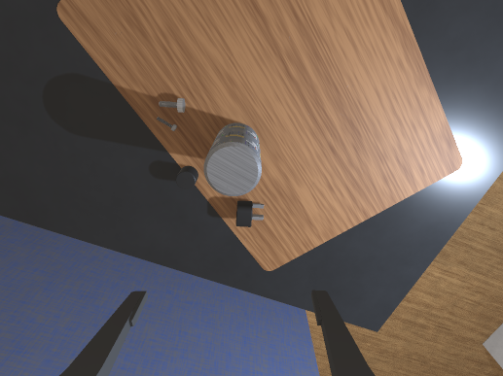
### How far does the hand have to reach forward to get level with the cylinder near (187, 177)? (Unit: cm)
Roughly 29.2 centimetres

### left or right of the jaws: the cylinder near (187, 177)
Left

### Could you work out the full three-part move from my fingertips to the bolt near (177, 105)? (Unit: cm)
9.8 centimetres left, then 5.0 centimetres up, then 30.1 centimetres forward

### After a 50 centimetres push forward along its pointing axis, is the end effector still shy of the can near (233, 160)?
No

### I'm trying to aim at the bolt near (167, 123) — tell me the sideways and up/down shift. (Unit: cm)
11.8 centimetres left, then 2.2 centimetres up

### side-to-side offset of the spot at pixel (449, 35) from fingertips
(Unit: cm)
26.8 centimetres right

### Find the left/right offset of the spot at pixel (368, 173) relative to the tips of the gripper. (Unit: cm)
18.6 centimetres right

